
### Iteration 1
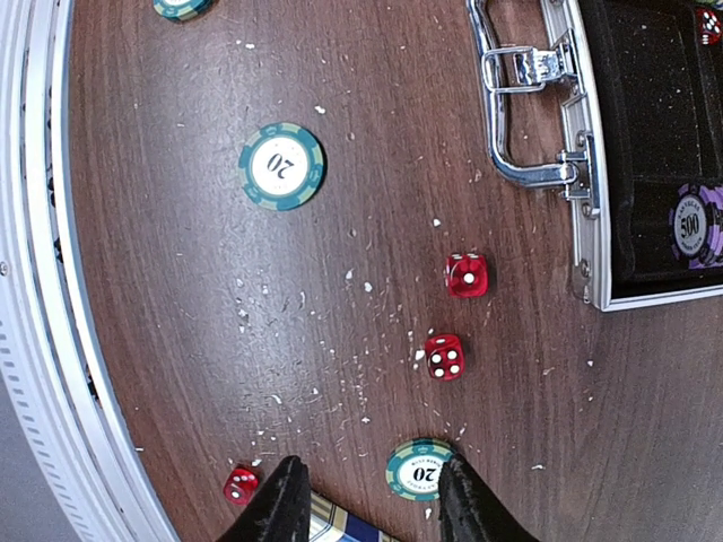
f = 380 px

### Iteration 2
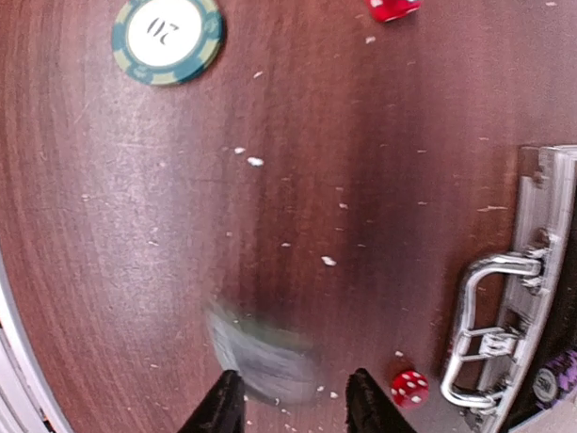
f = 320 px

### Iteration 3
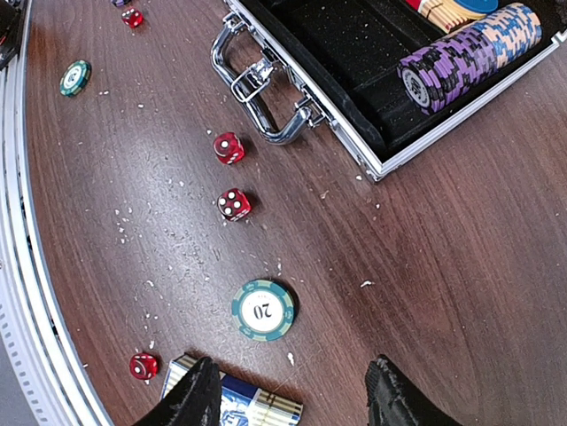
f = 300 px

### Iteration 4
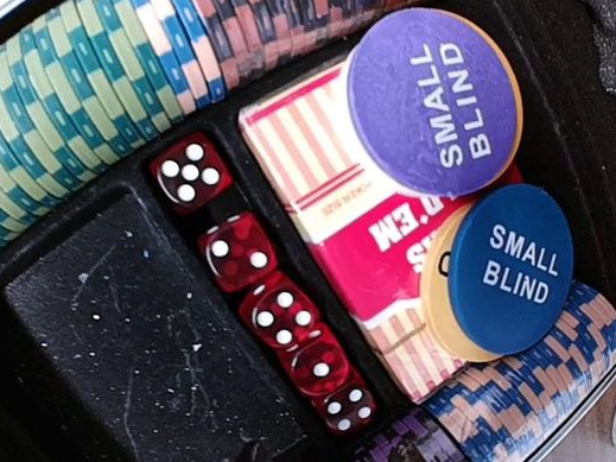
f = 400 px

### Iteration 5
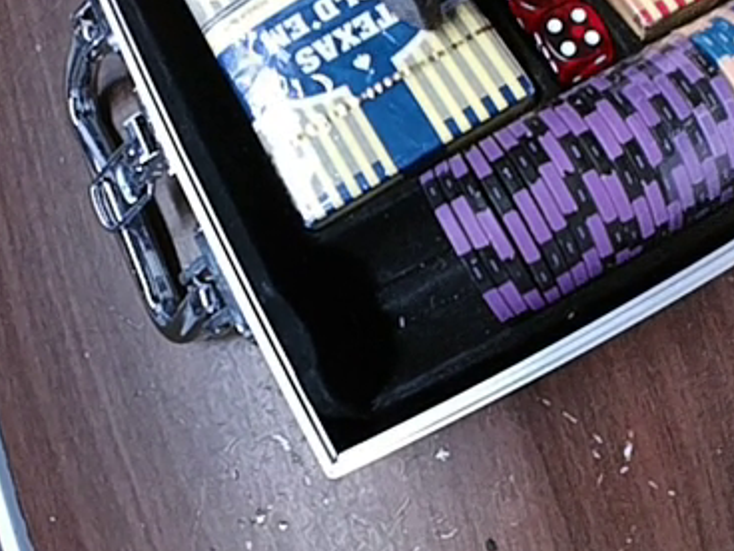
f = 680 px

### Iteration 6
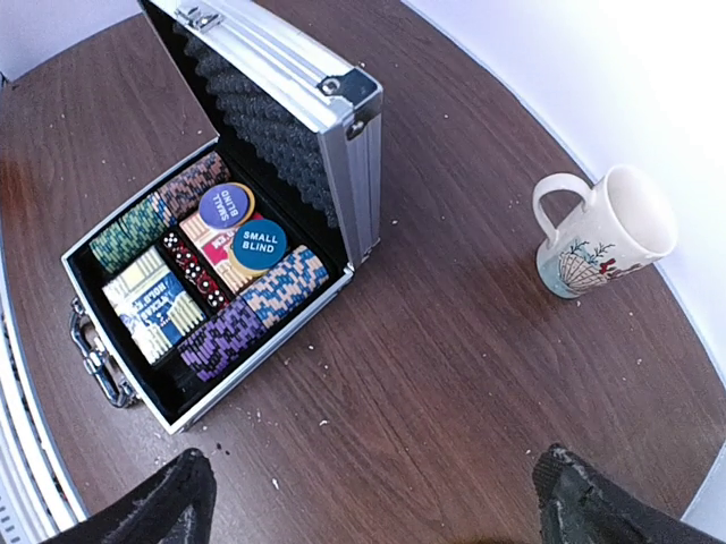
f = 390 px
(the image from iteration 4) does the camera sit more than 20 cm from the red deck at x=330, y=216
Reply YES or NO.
NO.
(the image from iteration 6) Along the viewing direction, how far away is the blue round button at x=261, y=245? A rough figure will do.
Its depth is about 32 cm.
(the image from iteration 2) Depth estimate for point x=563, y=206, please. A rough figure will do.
The camera is 11 cm from point x=563, y=206.
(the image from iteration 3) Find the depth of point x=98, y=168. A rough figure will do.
Roughly 22 cm from the viewpoint.
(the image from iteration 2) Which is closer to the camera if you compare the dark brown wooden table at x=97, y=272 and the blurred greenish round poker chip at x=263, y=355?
It looks like the dark brown wooden table is nearer.
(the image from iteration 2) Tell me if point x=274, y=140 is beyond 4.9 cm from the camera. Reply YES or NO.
YES.
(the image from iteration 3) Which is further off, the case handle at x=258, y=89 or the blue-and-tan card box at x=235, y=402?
The case handle sits farther back.
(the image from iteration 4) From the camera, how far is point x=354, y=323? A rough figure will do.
11 cm from the camera.
